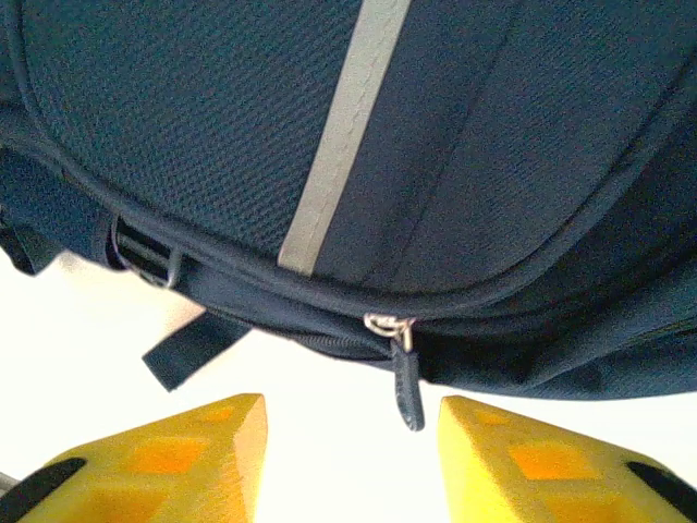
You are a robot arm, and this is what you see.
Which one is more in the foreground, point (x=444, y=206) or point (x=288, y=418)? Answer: Point (x=444, y=206).
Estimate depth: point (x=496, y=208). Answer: Around 3.7 inches.
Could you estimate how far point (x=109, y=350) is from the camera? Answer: Around 11.3 inches.
